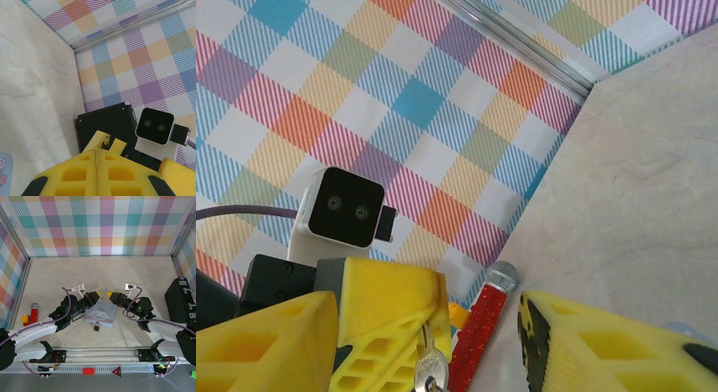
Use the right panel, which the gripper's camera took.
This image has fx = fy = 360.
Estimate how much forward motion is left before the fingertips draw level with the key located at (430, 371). Looks like 7 mm.
